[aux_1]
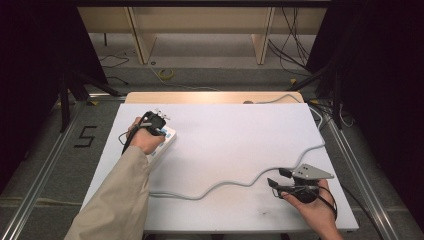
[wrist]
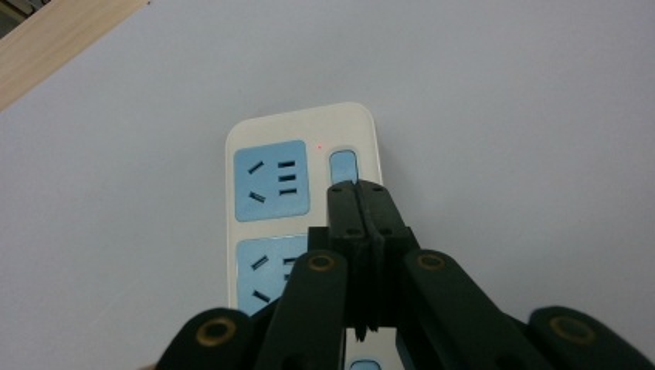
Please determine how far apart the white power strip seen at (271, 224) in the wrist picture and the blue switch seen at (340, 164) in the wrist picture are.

3.9 centimeters.

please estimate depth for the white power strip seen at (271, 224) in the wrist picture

14.4 centimeters.

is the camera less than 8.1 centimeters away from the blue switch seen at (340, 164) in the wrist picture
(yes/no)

No.

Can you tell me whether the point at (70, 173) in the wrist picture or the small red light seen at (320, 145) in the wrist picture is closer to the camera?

The small red light seen at (320, 145) in the wrist picture.

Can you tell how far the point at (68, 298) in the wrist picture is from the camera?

18.8 centimeters.

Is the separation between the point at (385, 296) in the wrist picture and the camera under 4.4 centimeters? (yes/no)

No.

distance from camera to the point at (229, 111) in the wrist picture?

19.7 centimeters.

